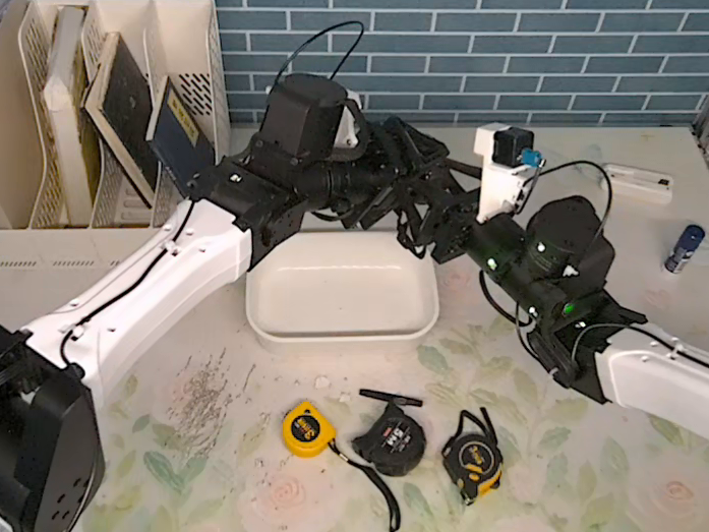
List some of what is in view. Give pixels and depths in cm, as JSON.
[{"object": "black worn-page book", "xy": [117, 106], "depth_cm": 100.4}]
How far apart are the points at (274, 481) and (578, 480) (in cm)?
35.6
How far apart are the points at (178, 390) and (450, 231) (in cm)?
43.1
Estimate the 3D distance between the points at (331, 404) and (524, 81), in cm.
60.9
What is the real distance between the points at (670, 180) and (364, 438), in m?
0.629
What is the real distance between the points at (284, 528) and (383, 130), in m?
0.460
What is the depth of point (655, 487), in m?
0.873
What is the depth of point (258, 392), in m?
0.942
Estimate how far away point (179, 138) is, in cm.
107.2
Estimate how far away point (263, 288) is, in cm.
103.3
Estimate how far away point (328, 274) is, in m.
1.048
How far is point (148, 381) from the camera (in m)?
0.950
